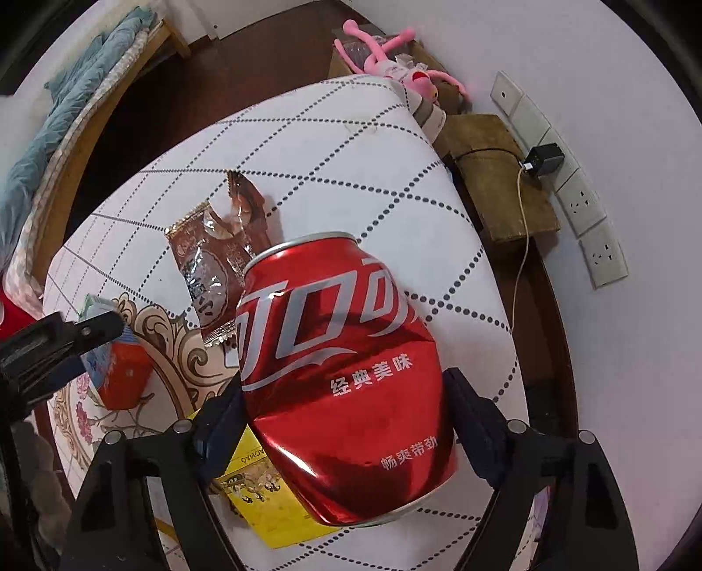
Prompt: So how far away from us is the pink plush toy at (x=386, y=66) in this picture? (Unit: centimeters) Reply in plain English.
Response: In camera coordinates, the pink plush toy at (x=386, y=66) has a depth of 46 cm.

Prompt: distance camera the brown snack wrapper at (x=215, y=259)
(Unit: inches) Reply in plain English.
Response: The camera is separated from the brown snack wrapper at (x=215, y=259) by 5 in.

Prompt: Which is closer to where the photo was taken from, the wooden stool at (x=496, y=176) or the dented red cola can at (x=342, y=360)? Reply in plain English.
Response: Between the wooden stool at (x=496, y=176) and the dented red cola can at (x=342, y=360), the one that comes first in depth is the dented red cola can.

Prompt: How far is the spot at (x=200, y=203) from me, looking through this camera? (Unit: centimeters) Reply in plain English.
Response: Relative to the camera, the spot at (x=200, y=203) sits at a depth of 17 cm.

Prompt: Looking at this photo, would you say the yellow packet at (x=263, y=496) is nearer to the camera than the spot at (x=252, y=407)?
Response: no

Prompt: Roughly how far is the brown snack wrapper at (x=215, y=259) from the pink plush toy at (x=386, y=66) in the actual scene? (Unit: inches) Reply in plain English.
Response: Straight-line distance, the brown snack wrapper at (x=215, y=259) to the pink plush toy at (x=386, y=66): 25 in.

